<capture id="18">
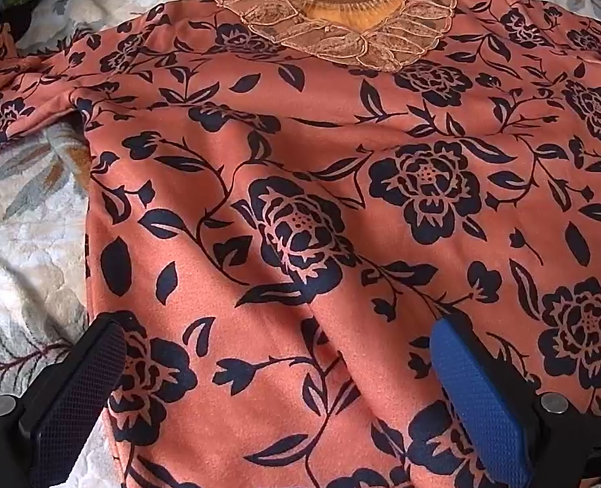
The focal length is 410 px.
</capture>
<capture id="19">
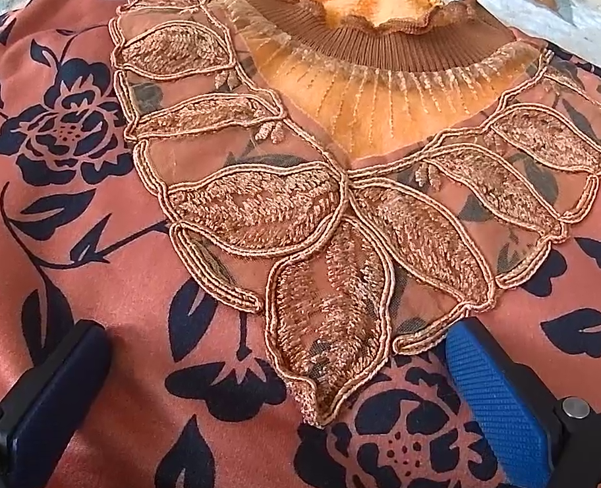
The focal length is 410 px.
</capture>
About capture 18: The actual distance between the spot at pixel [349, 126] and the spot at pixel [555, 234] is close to 18.5 centimeters.
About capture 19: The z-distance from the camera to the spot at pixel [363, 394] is 10.5 centimeters.
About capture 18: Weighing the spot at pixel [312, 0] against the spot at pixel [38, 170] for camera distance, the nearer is the spot at pixel [38, 170].
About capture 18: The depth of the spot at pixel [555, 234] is 26.7 centimeters.
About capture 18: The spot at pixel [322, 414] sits 21.8 centimeters from the camera.
